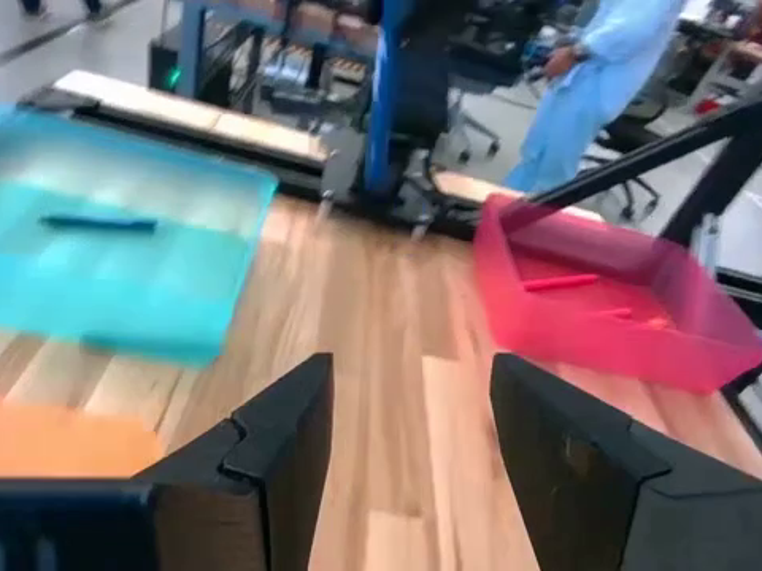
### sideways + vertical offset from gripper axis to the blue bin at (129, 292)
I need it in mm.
166mm left, 56mm down

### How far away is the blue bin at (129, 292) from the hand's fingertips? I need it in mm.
269mm

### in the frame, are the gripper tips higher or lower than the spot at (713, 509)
higher

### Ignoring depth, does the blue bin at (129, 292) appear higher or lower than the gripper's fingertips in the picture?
higher

